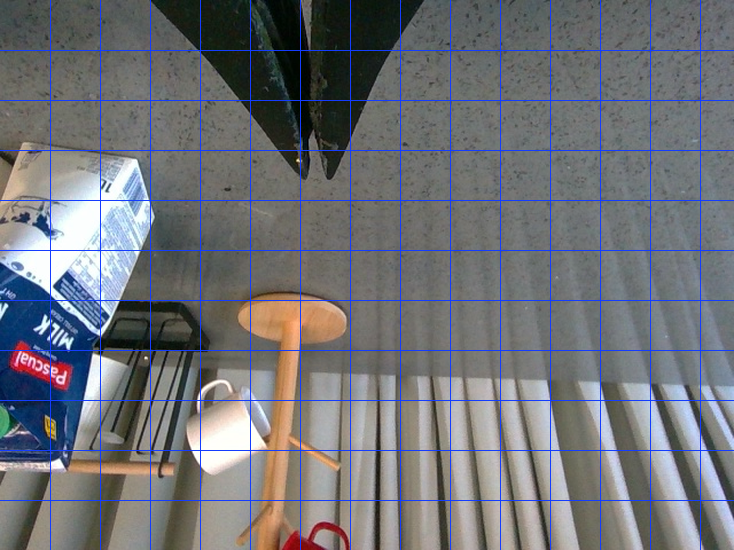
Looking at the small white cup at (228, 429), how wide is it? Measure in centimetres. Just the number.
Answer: 8.0
